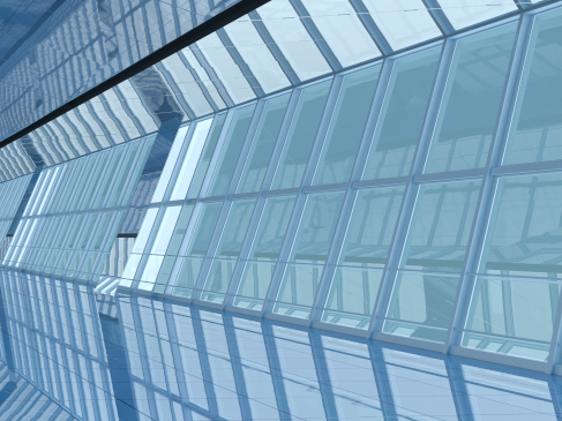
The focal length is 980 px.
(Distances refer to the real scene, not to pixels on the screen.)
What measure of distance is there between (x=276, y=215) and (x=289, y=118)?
1837cm

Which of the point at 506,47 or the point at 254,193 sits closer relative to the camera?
the point at 254,193

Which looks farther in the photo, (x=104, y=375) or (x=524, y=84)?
(x=524, y=84)

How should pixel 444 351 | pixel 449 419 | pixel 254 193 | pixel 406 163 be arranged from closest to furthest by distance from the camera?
1. pixel 449 419
2. pixel 444 351
3. pixel 254 193
4. pixel 406 163

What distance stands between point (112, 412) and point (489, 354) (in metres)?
6.05

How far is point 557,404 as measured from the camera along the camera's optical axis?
8.64 m

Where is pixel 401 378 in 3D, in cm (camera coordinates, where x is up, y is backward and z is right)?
(-149, -993, 113)

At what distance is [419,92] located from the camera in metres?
42.4

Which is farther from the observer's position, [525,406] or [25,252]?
[25,252]

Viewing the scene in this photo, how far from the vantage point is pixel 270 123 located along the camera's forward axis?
137ft

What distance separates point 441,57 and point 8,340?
24.7ft

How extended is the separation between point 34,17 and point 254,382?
609cm

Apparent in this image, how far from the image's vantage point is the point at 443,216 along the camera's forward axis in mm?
41037

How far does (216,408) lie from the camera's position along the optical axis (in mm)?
7547

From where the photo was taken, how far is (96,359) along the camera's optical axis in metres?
10.4

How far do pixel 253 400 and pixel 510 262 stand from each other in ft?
118

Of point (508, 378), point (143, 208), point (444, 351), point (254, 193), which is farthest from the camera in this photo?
point (143, 208)

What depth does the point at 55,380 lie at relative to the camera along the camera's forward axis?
870cm

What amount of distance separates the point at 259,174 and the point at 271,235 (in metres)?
2.95

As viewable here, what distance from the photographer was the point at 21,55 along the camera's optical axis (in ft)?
50.1

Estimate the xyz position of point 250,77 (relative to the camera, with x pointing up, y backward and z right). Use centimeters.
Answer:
(235, -1776, -54)

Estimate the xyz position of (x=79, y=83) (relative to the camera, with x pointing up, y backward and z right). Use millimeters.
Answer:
(2071, -16359, -3357)

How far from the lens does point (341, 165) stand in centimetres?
3970
